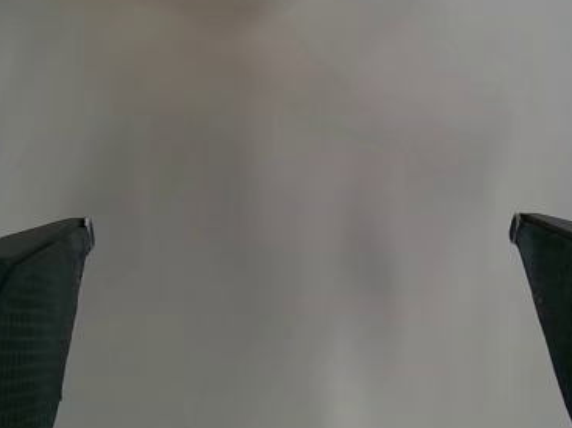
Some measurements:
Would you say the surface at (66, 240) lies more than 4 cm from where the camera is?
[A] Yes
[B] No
[A]
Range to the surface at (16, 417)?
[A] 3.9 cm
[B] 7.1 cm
[B]
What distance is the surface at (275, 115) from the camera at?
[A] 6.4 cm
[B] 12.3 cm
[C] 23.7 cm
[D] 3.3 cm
[C]
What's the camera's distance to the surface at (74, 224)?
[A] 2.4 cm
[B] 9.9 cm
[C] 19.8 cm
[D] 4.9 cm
[B]
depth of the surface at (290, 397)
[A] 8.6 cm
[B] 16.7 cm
[B]
